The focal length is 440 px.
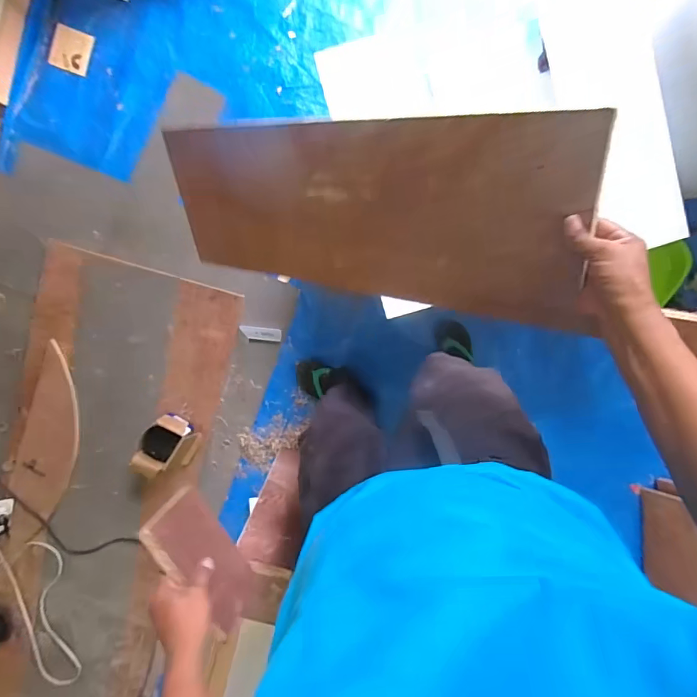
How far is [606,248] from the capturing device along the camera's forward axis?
46.3 cm

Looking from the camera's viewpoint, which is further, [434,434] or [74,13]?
[74,13]

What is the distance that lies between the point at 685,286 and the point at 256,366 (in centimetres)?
132.6

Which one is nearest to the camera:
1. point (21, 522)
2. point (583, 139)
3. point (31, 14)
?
point (583, 139)

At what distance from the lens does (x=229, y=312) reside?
1.35 m

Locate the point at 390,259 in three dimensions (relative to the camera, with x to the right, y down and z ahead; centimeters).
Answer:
(6.3, -13.6, 66.4)

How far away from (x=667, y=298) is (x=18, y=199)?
1.96 metres

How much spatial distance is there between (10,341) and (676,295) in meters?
2.06

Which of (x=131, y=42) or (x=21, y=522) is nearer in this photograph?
(x=131, y=42)

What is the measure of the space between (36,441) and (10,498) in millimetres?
211

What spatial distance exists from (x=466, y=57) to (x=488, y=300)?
0.58 m

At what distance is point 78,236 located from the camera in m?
1.33

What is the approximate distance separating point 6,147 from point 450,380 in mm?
1441

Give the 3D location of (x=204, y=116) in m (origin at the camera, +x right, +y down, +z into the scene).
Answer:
(-0.404, -0.650, 1.225)

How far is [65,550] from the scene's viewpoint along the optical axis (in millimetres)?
1430

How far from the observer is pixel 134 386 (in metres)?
1.38

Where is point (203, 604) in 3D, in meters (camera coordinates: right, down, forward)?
(-0.186, 0.330, 0.561)

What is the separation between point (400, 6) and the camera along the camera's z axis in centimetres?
124.2

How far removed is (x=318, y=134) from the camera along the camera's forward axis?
610 mm

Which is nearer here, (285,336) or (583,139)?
(583,139)

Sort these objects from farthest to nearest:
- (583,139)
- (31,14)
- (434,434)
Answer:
1. (31,14)
2. (434,434)
3. (583,139)

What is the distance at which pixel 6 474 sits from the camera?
4.531 ft

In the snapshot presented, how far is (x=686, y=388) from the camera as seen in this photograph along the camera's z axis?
1.330 ft
